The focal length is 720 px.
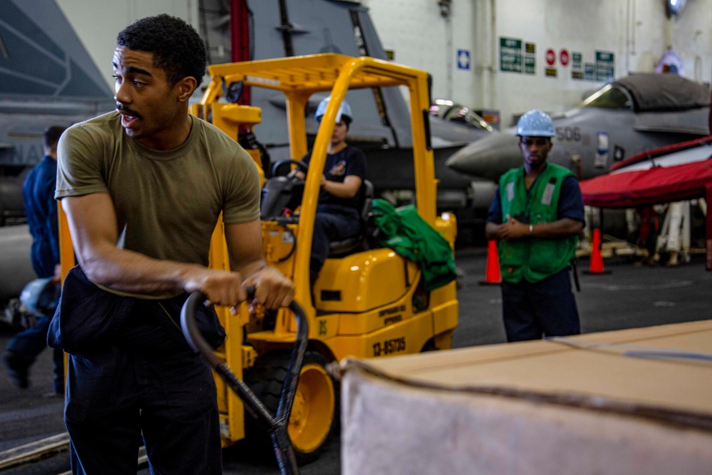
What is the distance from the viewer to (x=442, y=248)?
4.56m

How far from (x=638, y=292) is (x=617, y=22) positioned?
13.4 metres

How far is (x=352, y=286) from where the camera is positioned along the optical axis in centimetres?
405

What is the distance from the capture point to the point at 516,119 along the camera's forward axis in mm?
18503

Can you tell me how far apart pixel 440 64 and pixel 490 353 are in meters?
16.8

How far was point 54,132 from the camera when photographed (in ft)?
16.3

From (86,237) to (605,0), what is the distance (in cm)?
2130

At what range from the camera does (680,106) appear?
14036 millimetres

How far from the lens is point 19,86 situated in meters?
10.6

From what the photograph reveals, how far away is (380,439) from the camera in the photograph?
29.6 inches

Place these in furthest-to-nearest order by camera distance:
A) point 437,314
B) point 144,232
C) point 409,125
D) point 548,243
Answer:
1. point 409,125
2. point 437,314
3. point 548,243
4. point 144,232

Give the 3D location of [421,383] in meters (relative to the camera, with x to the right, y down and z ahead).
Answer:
(0.07, 0.15, 0.74)

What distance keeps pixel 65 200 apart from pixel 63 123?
9329mm

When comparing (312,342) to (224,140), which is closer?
(224,140)

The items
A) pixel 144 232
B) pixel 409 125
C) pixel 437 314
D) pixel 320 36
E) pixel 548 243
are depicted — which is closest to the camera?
pixel 144 232

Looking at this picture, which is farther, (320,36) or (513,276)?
(320,36)

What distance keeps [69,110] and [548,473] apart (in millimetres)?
11049

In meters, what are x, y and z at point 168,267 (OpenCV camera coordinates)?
(-0.41, 0.07, 1.58)

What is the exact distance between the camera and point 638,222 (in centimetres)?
1475

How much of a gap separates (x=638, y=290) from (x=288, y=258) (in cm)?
740

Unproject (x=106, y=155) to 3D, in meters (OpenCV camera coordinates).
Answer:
(-0.59, -0.19, 1.70)

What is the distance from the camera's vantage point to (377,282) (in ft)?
13.7

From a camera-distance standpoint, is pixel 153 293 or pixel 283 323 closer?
pixel 153 293
